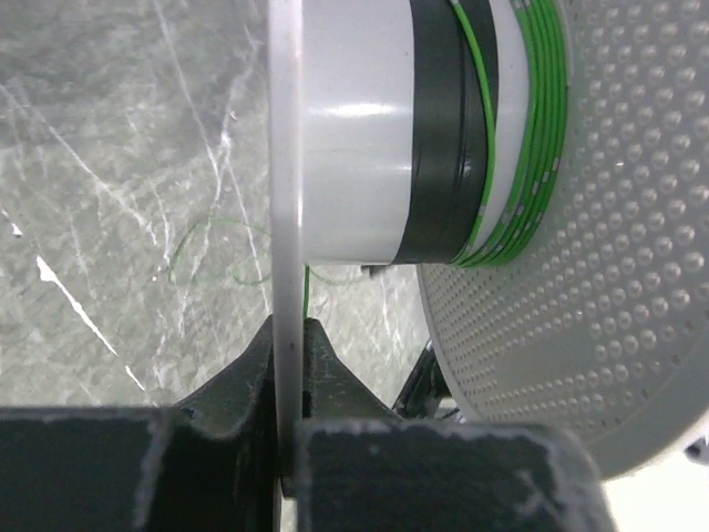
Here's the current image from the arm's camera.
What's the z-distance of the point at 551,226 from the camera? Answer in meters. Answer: Roughly 0.127 m
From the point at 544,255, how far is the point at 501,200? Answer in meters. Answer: Roughly 0.018 m
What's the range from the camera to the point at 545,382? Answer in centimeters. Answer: Roughly 12.5 cm
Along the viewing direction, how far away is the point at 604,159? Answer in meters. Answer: Roughly 0.115 m
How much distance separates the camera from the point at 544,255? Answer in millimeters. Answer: Roughly 128 mm
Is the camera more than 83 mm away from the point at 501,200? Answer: Yes
